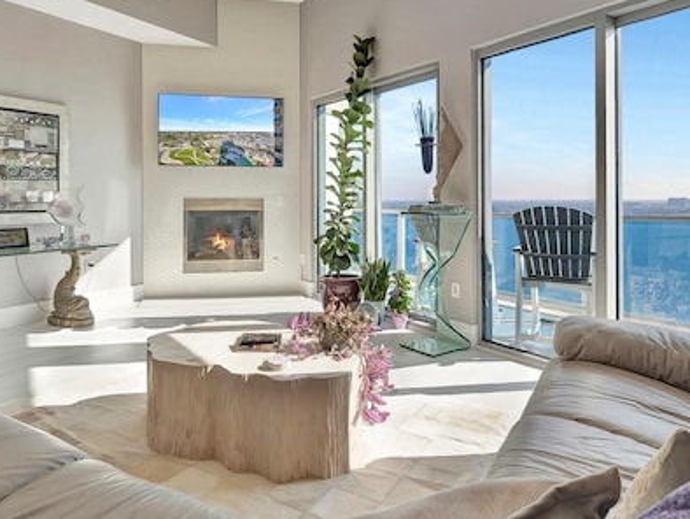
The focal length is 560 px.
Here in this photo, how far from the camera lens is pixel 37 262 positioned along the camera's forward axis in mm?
4864

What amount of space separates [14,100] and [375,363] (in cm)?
389

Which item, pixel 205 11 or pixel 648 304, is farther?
pixel 205 11

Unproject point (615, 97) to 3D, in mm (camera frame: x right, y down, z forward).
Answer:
(1589, -967, 3293)

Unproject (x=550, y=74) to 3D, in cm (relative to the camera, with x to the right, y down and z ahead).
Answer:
(136, -124, 367)

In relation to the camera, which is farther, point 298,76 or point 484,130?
point 298,76

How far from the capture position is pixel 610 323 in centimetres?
237

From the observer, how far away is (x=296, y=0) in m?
5.85

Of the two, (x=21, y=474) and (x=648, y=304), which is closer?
(x=21, y=474)

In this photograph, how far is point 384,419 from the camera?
8.99 feet

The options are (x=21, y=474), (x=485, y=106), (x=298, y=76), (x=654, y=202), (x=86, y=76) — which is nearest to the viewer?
(x=21, y=474)

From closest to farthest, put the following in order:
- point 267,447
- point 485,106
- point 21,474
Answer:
1. point 21,474
2. point 267,447
3. point 485,106

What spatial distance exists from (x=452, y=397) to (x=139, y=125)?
4.26 metres

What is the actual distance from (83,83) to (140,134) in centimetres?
79

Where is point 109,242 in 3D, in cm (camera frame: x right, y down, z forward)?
(-236, -18, 544)

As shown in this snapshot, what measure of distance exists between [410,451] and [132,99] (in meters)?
4.63

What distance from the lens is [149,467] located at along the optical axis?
2326mm

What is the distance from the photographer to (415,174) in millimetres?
4949

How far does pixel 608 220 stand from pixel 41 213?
14.8 feet

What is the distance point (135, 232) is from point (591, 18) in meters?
4.57

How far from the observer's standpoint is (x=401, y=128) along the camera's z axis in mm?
5077

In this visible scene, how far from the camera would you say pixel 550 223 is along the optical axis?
3724mm

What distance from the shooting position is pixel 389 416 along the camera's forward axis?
2885mm
